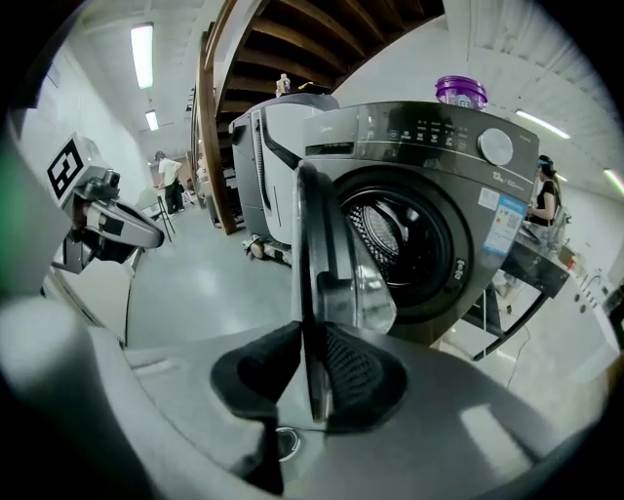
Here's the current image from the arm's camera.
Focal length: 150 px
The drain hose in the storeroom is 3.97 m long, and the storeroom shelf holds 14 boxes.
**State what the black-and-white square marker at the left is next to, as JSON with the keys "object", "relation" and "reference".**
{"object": "black-and-white square marker", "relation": "next to", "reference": "black robotic gripper"}

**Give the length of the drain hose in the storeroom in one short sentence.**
The drain hose in the storeroom is 3.97 m long.

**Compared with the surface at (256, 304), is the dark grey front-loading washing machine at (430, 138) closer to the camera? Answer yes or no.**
yes

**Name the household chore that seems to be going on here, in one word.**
Laundry

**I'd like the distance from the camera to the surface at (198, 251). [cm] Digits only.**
137.4

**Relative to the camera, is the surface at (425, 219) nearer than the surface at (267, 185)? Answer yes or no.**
yes

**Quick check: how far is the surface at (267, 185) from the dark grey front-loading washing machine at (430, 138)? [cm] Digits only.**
74.8

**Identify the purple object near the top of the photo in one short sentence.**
It is a purple bucket.

